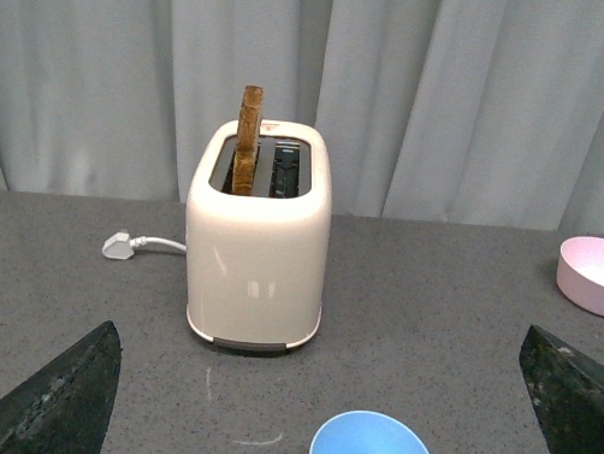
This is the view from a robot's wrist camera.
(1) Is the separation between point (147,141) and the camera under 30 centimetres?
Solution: No
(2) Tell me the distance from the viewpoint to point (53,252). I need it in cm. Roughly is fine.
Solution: ~59 centimetres
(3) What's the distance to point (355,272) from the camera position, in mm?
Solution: ~606 millimetres
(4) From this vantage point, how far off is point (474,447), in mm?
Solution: ~405 millimetres
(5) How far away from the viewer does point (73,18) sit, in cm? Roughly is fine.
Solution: ~59 centimetres
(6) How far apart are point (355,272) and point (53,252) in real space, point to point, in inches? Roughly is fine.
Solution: ~15 inches
